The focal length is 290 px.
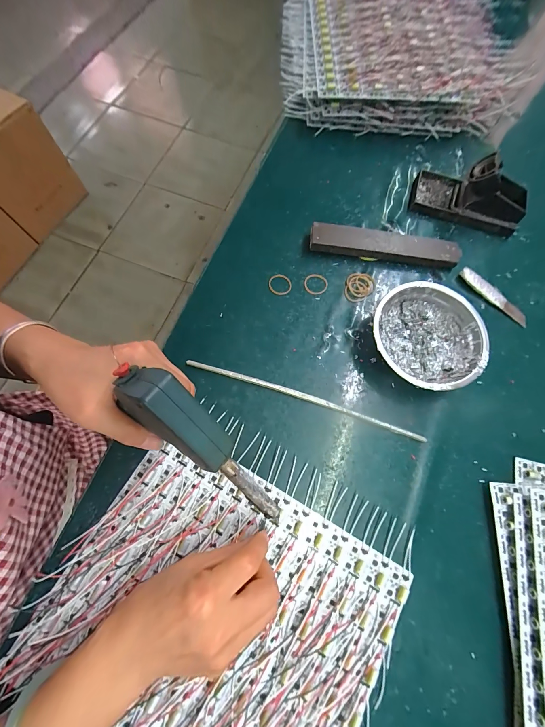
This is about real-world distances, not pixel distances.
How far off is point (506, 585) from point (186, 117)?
6.139ft

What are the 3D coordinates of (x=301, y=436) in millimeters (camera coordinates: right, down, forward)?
(32, 80, 319)

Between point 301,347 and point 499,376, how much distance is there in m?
0.24

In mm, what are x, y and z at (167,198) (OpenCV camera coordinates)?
(-486, -765, 1343)

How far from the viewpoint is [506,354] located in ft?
1.18

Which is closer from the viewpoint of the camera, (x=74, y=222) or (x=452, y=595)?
(x=452, y=595)

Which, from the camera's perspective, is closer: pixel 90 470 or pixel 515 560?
pixel 515 560

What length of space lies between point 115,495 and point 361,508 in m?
0.25

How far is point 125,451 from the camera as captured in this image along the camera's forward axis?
306 mm

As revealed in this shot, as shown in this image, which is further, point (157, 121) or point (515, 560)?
point (157, 121)

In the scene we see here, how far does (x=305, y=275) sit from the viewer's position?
0.38 meters

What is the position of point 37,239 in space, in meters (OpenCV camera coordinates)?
(-1.003, -0.528, 1.239)

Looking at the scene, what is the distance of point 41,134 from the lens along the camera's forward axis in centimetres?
113.3

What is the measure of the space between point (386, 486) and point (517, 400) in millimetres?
195

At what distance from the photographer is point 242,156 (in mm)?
1383

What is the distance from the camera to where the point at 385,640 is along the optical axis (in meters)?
0.26

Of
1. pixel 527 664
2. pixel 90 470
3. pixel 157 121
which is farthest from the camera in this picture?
pixel 157 121

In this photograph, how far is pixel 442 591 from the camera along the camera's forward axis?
11.06 inches

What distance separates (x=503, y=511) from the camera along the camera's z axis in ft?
0.96

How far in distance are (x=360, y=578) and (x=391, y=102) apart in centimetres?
61.2

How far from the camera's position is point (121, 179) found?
1357 mm

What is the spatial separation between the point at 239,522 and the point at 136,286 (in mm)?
1226

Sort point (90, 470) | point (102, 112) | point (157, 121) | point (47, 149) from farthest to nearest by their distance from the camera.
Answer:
point (102, 112) > point (157, 121) > point (47, 149) > point (90, 470)
